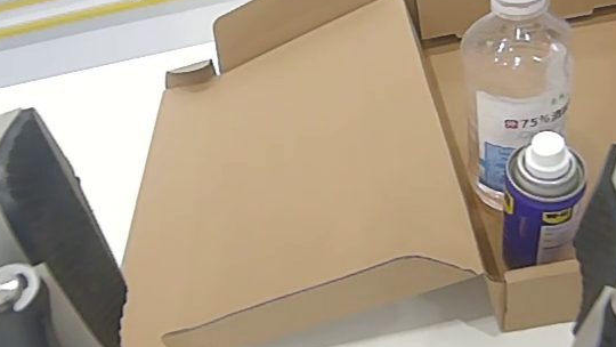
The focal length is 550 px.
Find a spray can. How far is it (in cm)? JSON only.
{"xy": [544, 175], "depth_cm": 29.3}
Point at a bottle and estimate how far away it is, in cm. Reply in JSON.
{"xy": [518, 49], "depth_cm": 30.7}
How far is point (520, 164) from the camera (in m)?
0.302
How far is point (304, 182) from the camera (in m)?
0.409
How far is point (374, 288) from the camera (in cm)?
29.7
